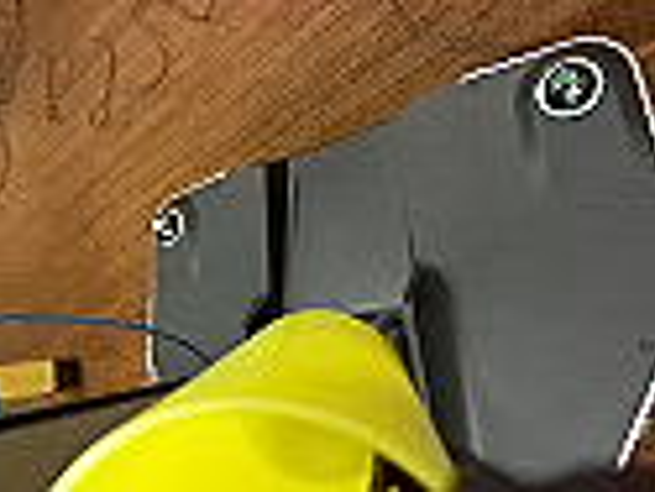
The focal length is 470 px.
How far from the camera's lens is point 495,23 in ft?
2.154

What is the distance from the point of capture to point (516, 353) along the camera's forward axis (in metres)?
0.415

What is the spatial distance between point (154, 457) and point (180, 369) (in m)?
0.561

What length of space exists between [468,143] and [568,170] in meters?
0.100

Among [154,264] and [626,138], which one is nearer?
[626,138]

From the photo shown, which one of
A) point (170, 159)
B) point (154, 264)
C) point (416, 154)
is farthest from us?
point (170, 159)

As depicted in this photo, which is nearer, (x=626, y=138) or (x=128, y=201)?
(x=626, y=138)

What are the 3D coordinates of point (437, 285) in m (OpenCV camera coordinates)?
(0.109, 0.039, 0.462)

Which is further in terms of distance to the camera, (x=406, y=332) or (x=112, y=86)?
(x=112, y=86)

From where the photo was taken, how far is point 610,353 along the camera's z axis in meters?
0.376

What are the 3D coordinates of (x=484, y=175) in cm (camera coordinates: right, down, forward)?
(15.6, -7.0, 46.3)

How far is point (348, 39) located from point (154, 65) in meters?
0.502

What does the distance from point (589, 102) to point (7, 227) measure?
1525 millimetres

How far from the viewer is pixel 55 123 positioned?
4.206 ft

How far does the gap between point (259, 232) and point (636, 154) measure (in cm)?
42.4

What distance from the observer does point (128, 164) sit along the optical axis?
1.131 m

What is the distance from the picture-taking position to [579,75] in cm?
42.2

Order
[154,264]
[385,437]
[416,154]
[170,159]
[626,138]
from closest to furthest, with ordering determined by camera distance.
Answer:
1. [385,437]
2. [626,138]
3. [416,154]
4. [154,264]
5. [170,159]

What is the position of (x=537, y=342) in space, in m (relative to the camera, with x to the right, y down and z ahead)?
(0.184, 0.085, 0.408)

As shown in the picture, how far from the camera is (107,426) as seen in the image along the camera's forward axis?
0.260 meters

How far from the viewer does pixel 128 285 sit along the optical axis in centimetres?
111.0

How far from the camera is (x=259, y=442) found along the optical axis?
14.4cm

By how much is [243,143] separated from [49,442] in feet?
2.526
